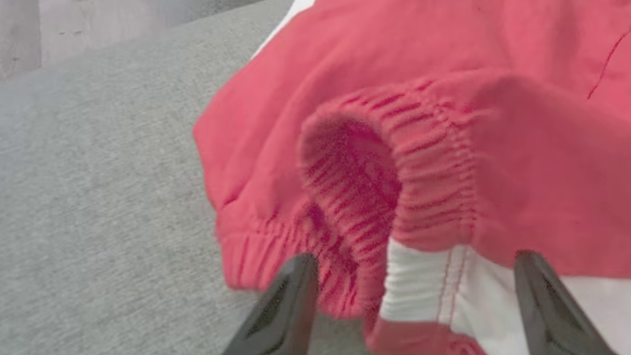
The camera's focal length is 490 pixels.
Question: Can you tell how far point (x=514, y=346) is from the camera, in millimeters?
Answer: 102mm

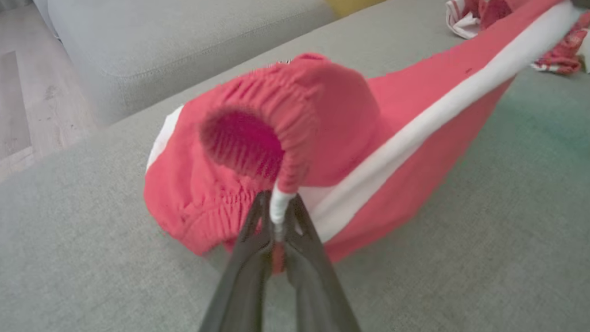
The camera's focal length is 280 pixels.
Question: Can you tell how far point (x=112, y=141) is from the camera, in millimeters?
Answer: 277mm

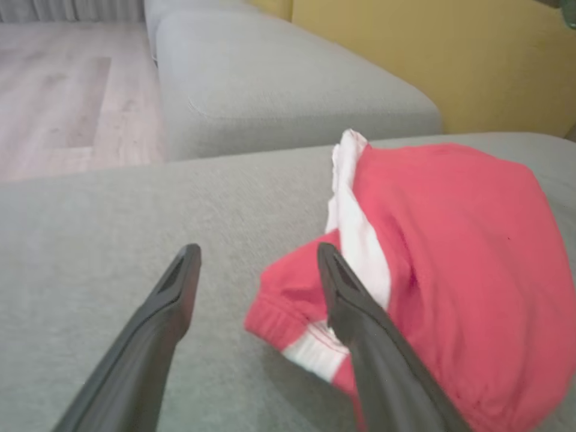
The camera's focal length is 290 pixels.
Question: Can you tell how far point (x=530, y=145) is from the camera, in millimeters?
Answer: 456mm

